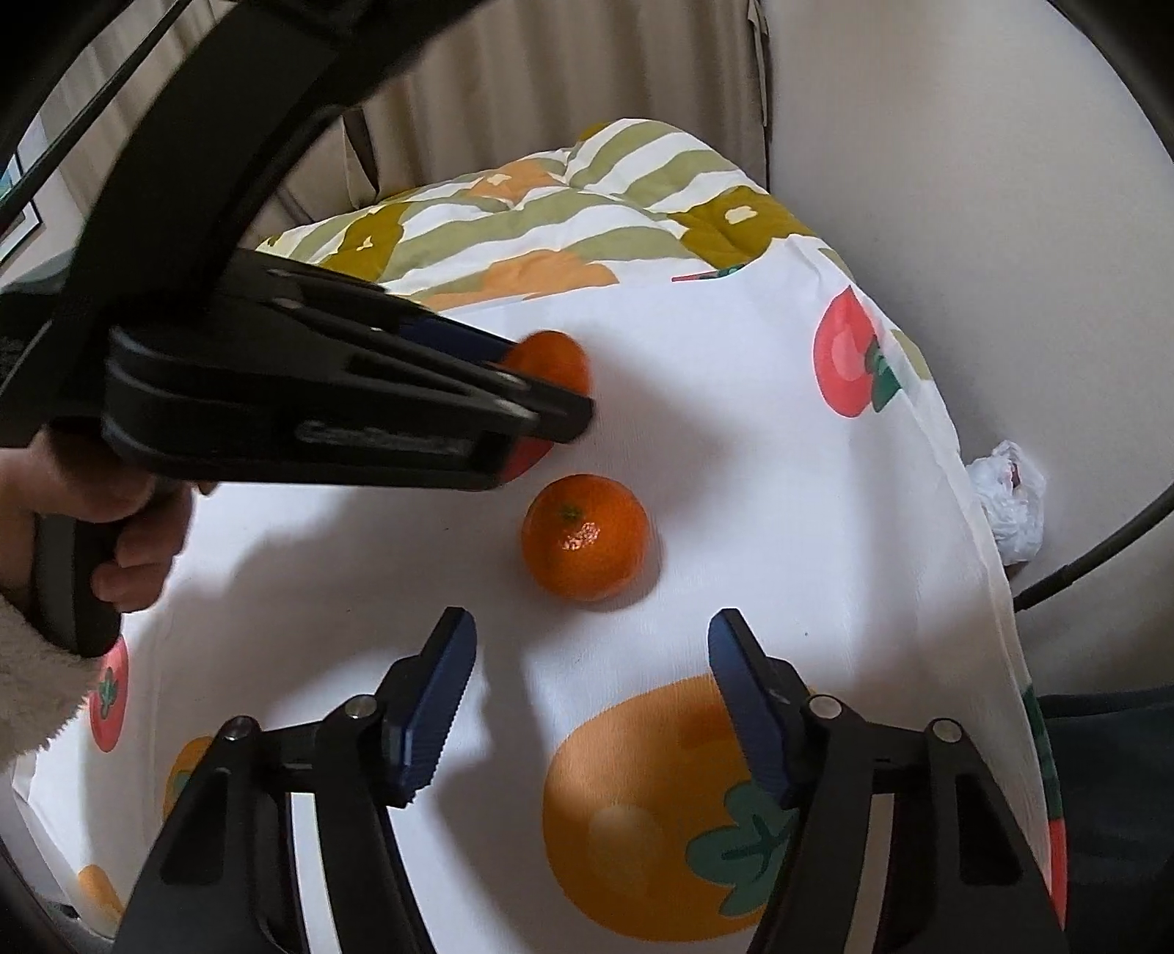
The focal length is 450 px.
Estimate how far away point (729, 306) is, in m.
0.203
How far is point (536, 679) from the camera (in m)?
0.128
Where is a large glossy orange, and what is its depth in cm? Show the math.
Location: (585, 531)
Opposite edges: (525, 516), (644, 559)
Apparent span = sqrt((644 - 525)**2 + (559 - 516)**2) = 127 px
True span ~ 3.5 cm
Distance = focal length * true span / apparent span = 450 * 3.5 / 127 = 12.4 cm
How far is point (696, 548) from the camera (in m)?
0.143
